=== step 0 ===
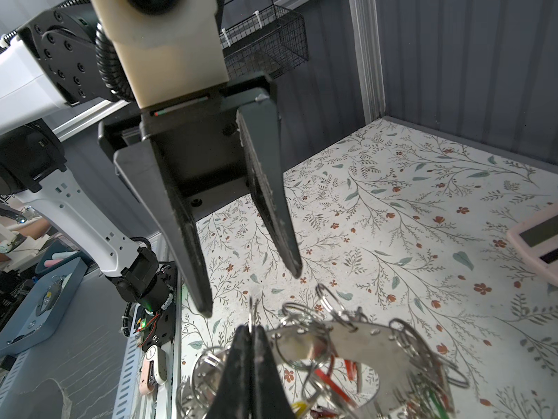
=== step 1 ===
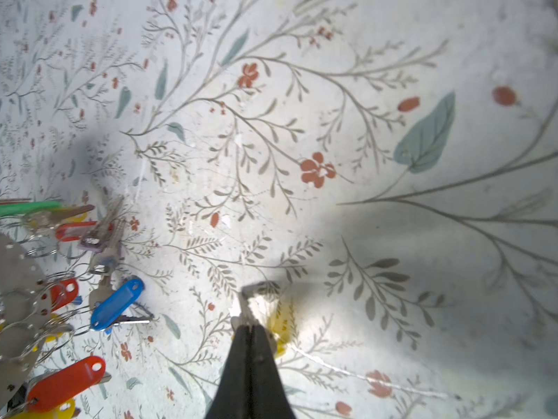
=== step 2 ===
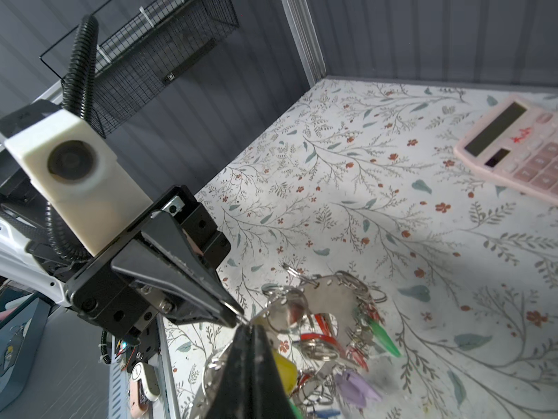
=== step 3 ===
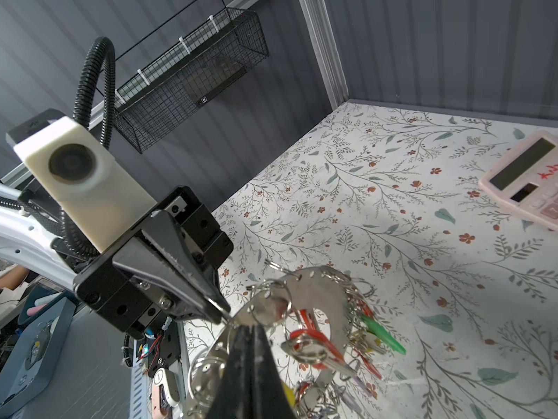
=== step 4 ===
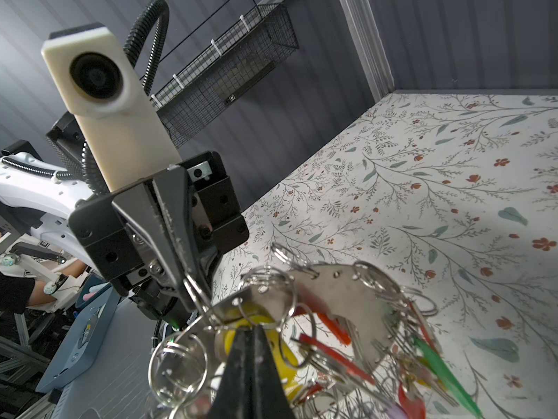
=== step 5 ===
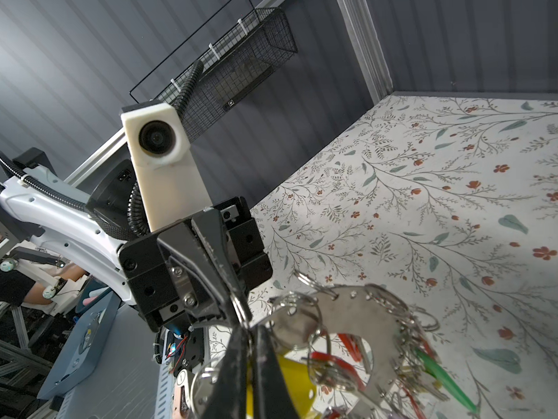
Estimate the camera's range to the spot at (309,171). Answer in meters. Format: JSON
{"value_m": 0.680}
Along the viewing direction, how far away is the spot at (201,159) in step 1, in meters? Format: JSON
{"value_m": 0.170}
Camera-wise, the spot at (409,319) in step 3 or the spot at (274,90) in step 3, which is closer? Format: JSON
{"value": "spot at (409,319) in step 3"}
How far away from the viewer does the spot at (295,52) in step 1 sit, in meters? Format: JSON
{"value_m": 0.136}
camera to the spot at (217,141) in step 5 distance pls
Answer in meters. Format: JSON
{"value_m": 0.678}
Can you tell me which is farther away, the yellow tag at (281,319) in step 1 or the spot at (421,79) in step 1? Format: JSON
{"value": "yellow tag at (281,319) in step 1"}
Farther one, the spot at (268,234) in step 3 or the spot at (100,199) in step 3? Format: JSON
{"value": "spot at (268,234) in step 3"}
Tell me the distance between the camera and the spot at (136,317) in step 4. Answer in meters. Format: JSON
{"value_m": 0.637}
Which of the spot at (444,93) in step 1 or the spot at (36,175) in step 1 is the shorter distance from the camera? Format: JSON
{"value": "spot at (444,93) in step 1"}
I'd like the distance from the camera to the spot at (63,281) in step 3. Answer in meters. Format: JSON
{"value_m": 0.379}
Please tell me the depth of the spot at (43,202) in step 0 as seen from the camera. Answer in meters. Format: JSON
{"value_m": 0.313}
